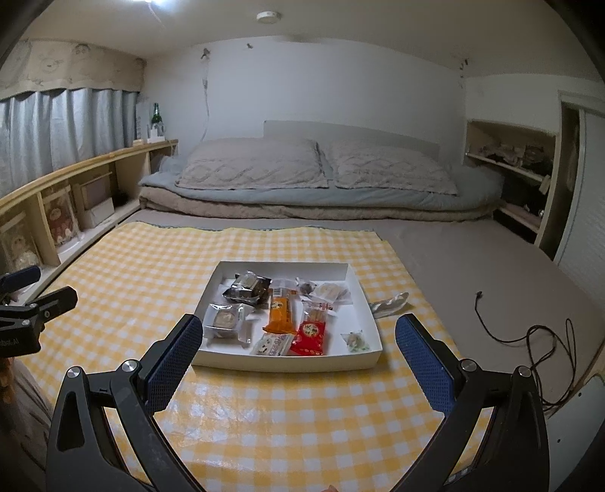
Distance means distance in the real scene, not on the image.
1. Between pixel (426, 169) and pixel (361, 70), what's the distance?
0.728 m.
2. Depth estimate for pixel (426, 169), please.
1.035 m.
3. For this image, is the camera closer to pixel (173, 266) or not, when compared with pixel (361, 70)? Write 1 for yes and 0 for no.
1
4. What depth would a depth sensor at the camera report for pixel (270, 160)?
1.026 m.
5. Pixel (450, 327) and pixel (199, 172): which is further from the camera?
Pixel (199, 172).
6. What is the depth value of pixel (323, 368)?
0.323 m.
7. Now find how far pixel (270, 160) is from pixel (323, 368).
0.935 m.
